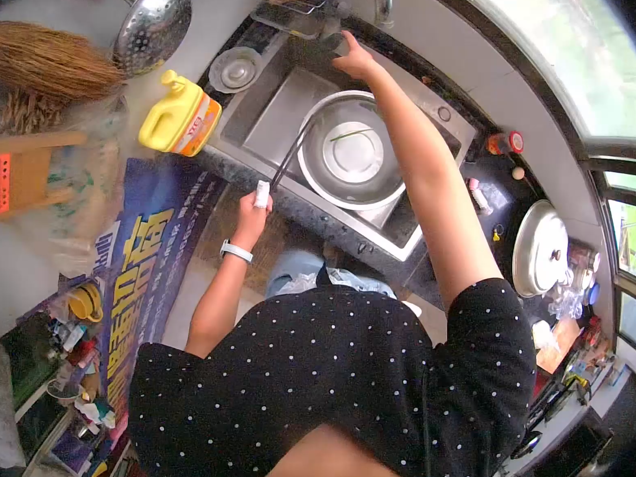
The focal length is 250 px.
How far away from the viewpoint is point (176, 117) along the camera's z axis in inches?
14.05

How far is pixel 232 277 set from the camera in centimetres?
41.8

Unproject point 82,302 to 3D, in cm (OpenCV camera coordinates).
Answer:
(-61.0, 17.2, 41.7)

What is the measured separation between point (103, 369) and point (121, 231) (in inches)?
23.45

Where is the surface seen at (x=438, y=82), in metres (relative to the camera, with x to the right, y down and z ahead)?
(0.327, -0.410, 0.513)

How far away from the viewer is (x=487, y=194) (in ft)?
2.001

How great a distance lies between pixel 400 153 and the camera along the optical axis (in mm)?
312

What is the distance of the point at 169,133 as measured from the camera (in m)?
0.361

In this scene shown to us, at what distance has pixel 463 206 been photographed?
9.46 inches

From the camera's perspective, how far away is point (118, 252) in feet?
1.695

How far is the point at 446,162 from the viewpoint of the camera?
0.262m

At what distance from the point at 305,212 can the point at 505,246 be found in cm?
64.4

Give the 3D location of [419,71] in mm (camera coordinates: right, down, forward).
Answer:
(277, -439, 514)

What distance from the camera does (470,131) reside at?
56.3 centimetres
